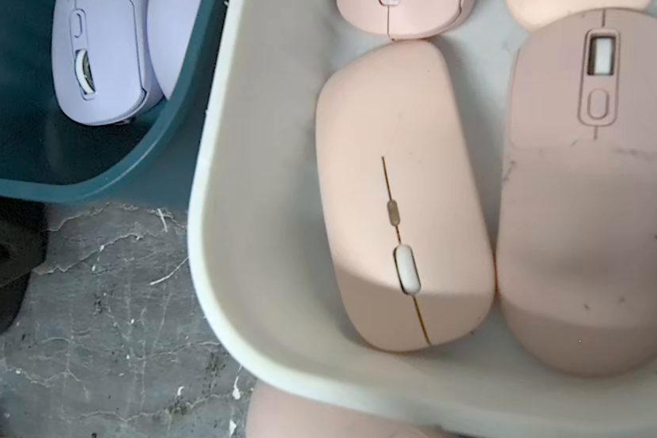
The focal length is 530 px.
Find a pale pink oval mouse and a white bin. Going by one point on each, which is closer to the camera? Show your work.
Pale pink oval mouse: pixel (602, 134), depth ≈ 15.4 cm
White bin: pixel (470, 403), depth ≈ 12.8 cm
Comparison: 12.8 < 15.4
Closer: white bin
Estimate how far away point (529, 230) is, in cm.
16.0
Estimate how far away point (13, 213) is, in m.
0.263
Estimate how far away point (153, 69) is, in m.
0.236
